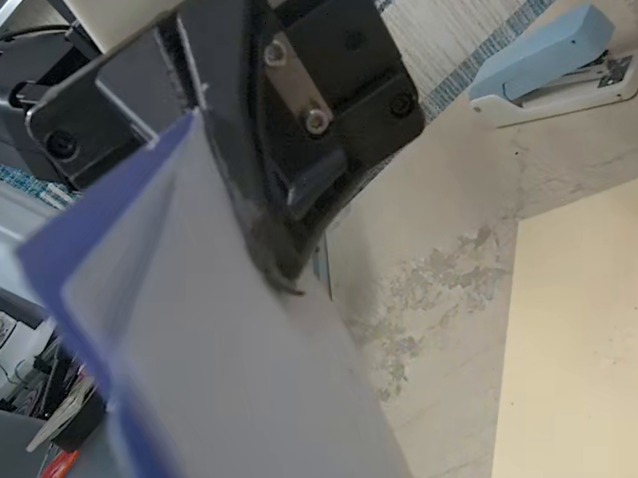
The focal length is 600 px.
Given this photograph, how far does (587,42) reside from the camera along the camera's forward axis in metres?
0.40

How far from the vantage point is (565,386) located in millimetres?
332

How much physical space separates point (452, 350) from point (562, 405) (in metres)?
0.10

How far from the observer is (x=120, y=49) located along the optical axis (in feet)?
0.57

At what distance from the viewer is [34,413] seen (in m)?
1.23

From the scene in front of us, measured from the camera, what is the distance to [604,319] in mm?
335

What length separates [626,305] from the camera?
32.7 cm

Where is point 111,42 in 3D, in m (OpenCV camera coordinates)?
(-0.060, -0.055, 0.177)

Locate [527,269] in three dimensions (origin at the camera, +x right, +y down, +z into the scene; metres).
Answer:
(0.146, 0.018, 0.404)

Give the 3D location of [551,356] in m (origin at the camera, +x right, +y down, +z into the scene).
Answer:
(0.140, 0.064, 0.351)

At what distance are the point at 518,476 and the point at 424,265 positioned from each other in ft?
0.68

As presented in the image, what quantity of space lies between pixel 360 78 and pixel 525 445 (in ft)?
0.77

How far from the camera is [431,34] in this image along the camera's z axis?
2.279ft

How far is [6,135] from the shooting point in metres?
0.33

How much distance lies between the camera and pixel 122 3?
0.17 metres
